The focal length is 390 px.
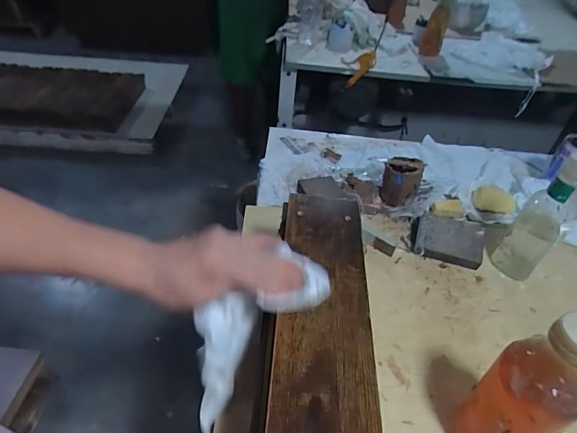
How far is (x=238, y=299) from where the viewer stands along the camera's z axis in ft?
1.29

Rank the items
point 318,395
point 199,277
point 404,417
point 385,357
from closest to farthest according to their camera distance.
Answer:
point 318,395 → point 199,277 → point 404,417 → point 385,357

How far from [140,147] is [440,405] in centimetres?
210.6

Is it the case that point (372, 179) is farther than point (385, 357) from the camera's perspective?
Yes

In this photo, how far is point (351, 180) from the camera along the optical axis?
768 millimetres

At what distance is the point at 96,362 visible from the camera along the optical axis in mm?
1313

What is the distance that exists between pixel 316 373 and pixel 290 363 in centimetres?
2.2

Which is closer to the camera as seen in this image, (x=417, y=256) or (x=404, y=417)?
(x=404, y=417)

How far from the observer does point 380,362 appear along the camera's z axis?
48.5 centimetres

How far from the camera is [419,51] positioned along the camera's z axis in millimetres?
1280

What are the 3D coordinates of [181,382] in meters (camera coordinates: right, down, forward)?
(-0.344, 0.538, 1.271)

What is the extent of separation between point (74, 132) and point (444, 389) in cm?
234.7

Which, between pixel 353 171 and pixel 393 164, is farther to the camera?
pixel 353 171

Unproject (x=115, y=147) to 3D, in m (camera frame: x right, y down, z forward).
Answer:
(-0.965, -0.383, 2.196)

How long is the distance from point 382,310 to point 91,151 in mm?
2159

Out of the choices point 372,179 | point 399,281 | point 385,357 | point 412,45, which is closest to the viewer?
point 385,357

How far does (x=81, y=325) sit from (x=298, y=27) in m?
1.26

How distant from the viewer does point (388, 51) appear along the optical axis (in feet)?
4.34

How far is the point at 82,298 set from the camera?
1484mm

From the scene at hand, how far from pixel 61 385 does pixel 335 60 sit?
1.32 meters

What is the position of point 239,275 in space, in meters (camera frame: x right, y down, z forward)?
(-0.043, 0.052, 0.348)

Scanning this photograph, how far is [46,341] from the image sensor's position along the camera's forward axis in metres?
1.32

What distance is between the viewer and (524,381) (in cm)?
33.1
